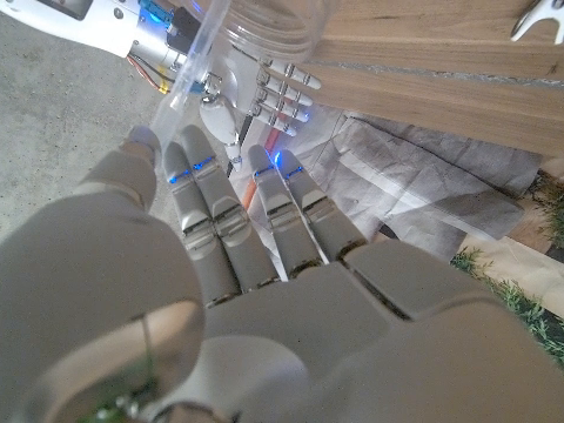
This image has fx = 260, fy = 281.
Point (180, 27) sits 24.8 centimetres from the camera.
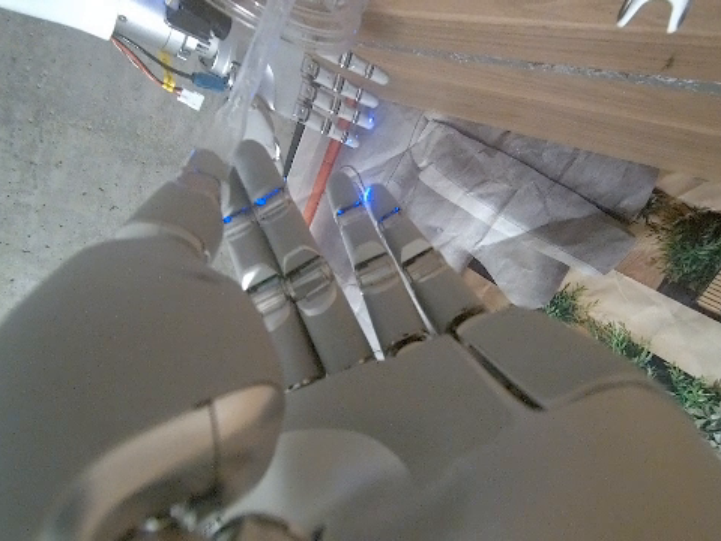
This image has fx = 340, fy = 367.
Point (532, 286) sits 59.9 centimetres from the camera.
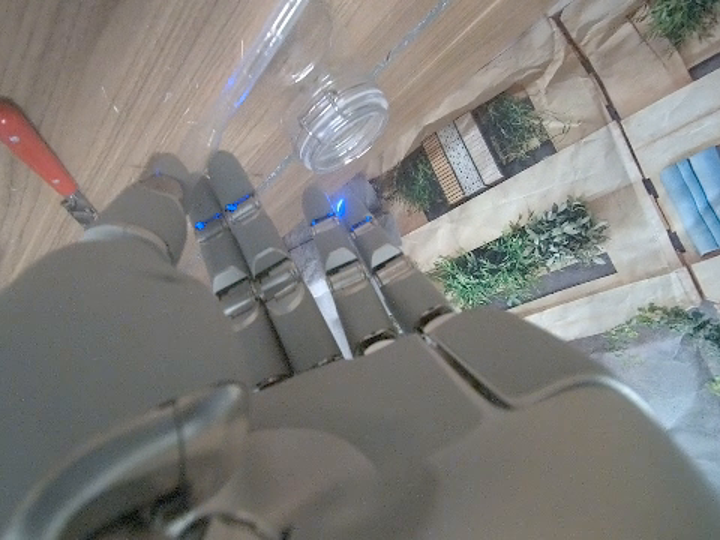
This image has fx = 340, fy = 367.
Point (417, 254) sits 64.5 centimetres from the camera.
